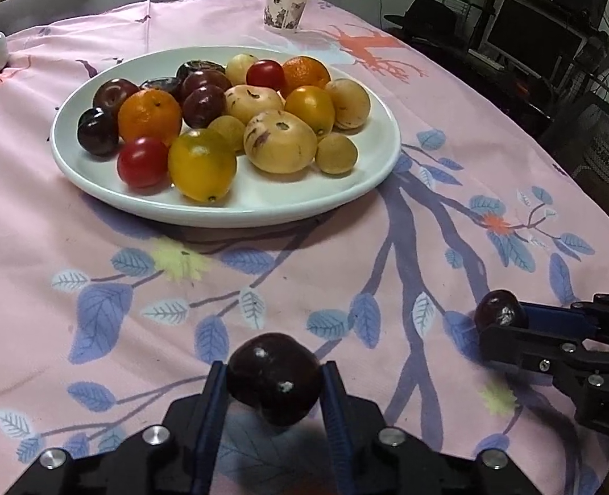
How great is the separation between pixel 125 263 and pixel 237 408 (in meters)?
0.095

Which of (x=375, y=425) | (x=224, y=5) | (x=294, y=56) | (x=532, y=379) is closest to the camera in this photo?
(x=375, y=425)

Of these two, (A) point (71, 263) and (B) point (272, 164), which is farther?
(B) point (272, 164)

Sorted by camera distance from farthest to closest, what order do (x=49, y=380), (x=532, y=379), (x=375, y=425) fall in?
(x=532, y=379), (x=49, y=380), (x=375, y=425)

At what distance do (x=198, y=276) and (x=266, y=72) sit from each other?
0.568ft

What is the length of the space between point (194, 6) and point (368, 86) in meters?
0.435

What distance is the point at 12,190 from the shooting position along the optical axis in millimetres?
183

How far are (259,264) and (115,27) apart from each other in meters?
0.541

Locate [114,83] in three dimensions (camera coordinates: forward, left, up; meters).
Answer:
(0.209, 0.135, 0.124)

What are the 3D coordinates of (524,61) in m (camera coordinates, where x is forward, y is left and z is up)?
(1.099, -0.934, 0.796)

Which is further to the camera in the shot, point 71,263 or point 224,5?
point 224,5

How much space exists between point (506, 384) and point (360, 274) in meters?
0.105

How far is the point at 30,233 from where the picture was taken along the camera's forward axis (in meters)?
0.164

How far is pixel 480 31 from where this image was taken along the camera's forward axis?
4.055ft

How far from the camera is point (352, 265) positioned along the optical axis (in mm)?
192

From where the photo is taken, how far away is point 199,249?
179 mm

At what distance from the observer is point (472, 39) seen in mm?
1293

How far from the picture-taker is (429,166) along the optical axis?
278mm

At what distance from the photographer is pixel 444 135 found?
31.1cm

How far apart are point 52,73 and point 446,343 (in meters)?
0.498

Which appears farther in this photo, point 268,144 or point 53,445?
point 268,144

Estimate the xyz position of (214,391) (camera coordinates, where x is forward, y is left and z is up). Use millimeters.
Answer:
(94, 26, -42)

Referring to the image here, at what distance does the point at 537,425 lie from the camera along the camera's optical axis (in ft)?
0.425
